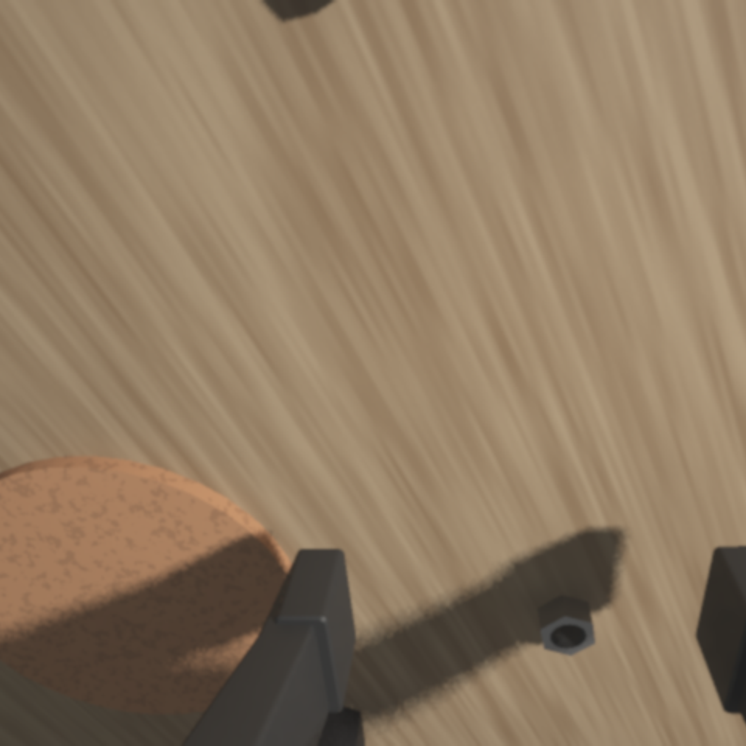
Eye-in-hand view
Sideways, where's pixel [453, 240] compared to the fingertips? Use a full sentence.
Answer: To be in line with pixel [453, 240], the fingertips should slide 1.5 cm left.
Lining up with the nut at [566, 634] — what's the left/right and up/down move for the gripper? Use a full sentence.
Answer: To point right at the nut at [566, 634], I need to shift 1.4 cm right and 3.3 cm down.
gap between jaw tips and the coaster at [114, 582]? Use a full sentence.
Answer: The straight-line distance between the gripper tips and the coaster at [114, 582] is 9.9 cm.
